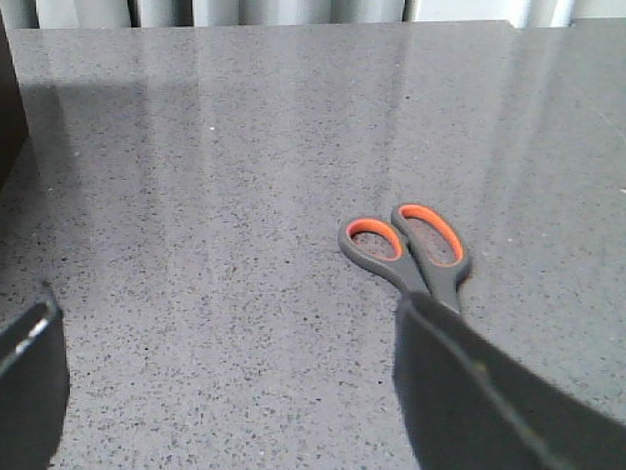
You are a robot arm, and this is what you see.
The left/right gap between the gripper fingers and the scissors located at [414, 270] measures 115 millimetres right.
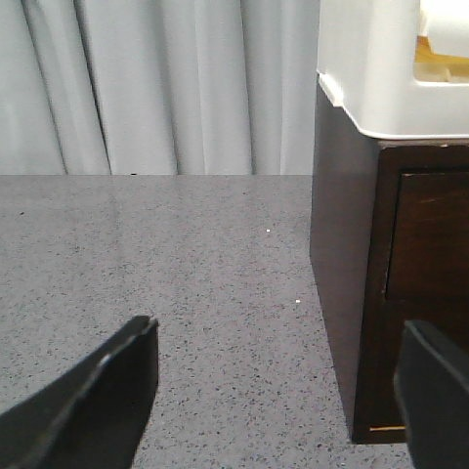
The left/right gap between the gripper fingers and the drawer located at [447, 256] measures 95 millimetres right.
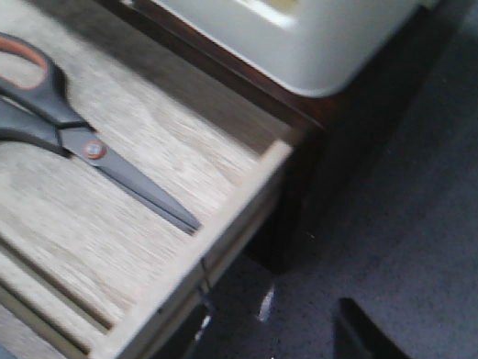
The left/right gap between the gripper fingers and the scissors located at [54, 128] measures 120 millimetres left.
